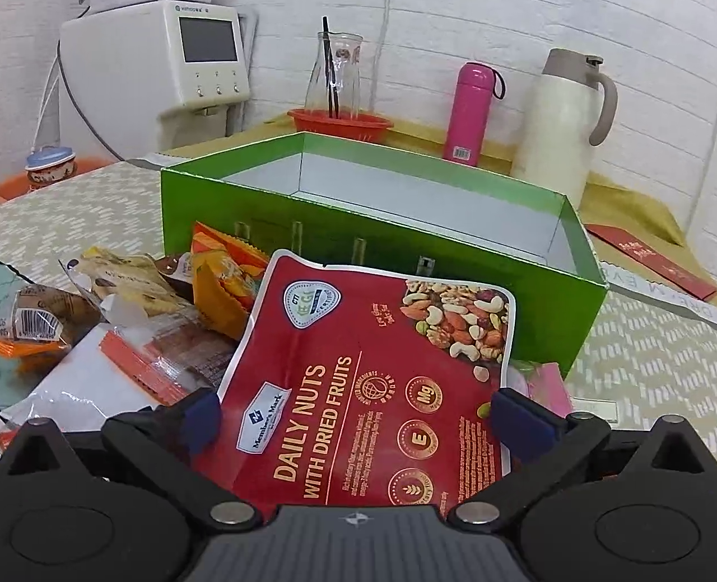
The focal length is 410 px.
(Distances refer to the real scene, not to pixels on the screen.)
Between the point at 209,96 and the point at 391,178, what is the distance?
1.648 feet

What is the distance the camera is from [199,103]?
2.254 feet

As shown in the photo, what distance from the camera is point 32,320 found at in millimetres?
144

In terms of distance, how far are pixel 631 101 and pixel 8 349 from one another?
0.864 metres

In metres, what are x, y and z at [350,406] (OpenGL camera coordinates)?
(-0.003, -0.041, -0.144)

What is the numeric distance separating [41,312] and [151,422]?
110mm

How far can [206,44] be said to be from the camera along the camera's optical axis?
670 millimetres

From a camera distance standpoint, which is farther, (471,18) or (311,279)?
(471,18)

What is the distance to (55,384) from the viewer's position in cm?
13.4

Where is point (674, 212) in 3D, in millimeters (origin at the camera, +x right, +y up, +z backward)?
(601, 148, -619)

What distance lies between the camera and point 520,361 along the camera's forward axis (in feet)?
0.705

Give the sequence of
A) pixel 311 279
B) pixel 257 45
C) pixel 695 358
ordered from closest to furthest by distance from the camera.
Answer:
pixel 311 279 → pixel 695 358 → pixel 257 45

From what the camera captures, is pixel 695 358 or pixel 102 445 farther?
pixel 695 358

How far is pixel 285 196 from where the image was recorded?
0.743ft

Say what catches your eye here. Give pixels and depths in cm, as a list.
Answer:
- open green box [222, 205]: 24.6 cm
- cream thermos [558, 121]: 55.3 cm
- pink bottle [469, 109]: 63.5 cm
- red basket [339, 123]: 61.3 cm

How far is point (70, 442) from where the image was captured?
7.3 centimetres

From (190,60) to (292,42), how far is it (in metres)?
0.227

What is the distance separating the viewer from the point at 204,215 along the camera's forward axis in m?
0.255
